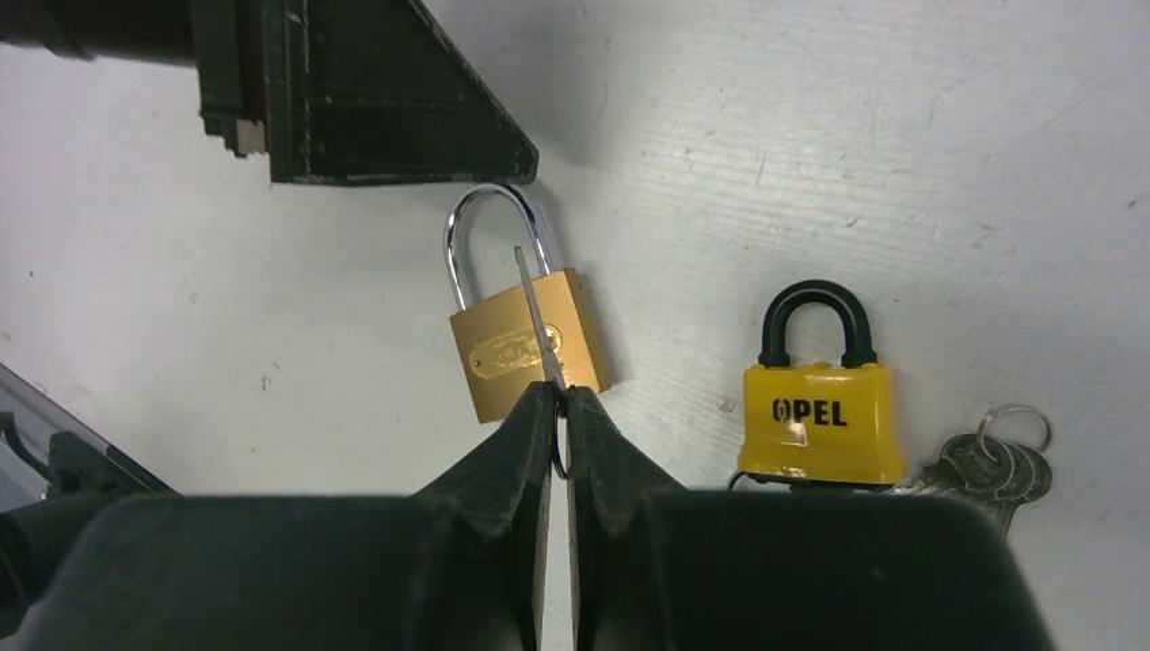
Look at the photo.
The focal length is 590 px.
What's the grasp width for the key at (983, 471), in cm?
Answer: 1.6
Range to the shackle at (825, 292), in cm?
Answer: 18.9
